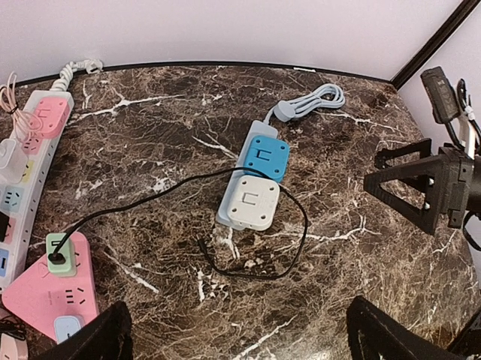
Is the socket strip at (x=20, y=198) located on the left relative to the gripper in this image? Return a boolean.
True
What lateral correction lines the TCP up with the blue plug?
Right: 4 centimetres.
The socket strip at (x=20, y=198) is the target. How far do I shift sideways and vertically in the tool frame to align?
Left: 28 centimetres, then down: 4 centimetres.
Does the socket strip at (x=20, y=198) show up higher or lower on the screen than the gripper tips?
Higher.
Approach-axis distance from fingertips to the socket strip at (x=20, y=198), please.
16 centimetres.
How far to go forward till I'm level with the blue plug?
27 centimetres.
